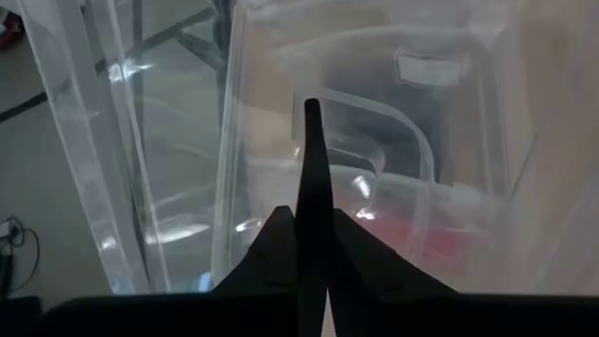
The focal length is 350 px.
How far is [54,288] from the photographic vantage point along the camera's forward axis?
65.37 inches

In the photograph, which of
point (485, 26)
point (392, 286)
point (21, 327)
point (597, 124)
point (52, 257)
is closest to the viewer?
point (392, 286)

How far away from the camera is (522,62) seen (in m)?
0.315

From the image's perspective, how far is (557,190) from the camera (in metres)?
0.287

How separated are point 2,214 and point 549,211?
2583mm

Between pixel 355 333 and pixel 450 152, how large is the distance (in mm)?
286

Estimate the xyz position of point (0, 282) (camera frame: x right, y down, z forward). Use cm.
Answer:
(-165.3, 62.9, 182.8)

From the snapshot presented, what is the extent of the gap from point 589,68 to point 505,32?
7.4 centimetres

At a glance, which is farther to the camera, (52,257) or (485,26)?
(52,257)

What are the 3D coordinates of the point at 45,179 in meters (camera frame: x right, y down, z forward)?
(-1.416, 0.059, 1.846)

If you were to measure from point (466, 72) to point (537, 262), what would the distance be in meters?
0.176

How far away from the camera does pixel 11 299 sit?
172.5 centimetres

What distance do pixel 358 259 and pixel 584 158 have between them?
305 millimetres

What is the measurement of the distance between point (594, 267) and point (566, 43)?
0.189 metres

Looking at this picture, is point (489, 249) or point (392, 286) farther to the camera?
point (489, 249)

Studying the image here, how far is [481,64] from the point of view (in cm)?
32.6

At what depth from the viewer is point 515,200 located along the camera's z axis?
0.979ft

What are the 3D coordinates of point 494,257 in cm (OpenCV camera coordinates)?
(16.6, 7.6, 29.7)

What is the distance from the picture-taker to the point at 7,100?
7.082 feet

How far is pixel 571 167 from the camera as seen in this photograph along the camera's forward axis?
28.5cm

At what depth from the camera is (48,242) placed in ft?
5.709

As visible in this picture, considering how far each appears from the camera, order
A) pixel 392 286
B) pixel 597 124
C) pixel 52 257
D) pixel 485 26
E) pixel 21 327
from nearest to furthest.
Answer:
pixel 392 286, pixel 597 124, pixel 485 26, pixel 21 327, pixel 52 257

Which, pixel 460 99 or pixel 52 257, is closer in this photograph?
pixel 460 99
